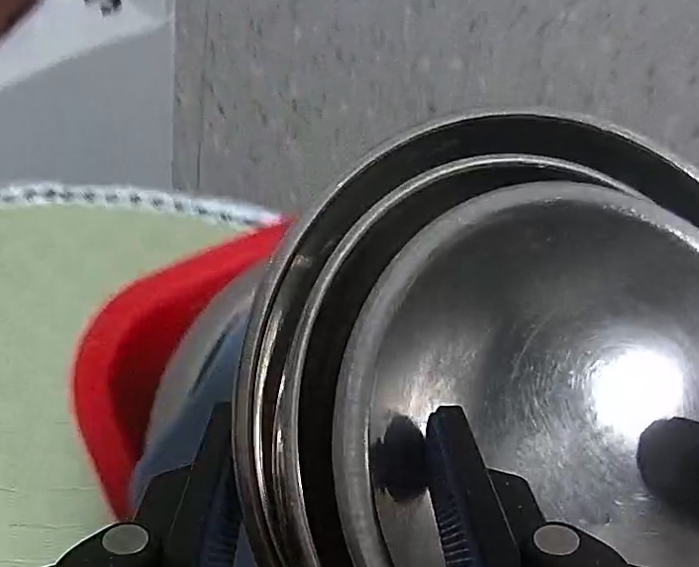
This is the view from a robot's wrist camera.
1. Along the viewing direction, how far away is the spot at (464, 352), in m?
approx. 0.127 m
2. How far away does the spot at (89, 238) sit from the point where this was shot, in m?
approx. 0.281 m
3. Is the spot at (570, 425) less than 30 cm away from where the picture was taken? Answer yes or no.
yes
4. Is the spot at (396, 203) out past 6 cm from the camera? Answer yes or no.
yes
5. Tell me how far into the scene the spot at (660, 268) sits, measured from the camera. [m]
approx. 0.139 m
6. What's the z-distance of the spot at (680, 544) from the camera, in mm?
approx. 124 mm
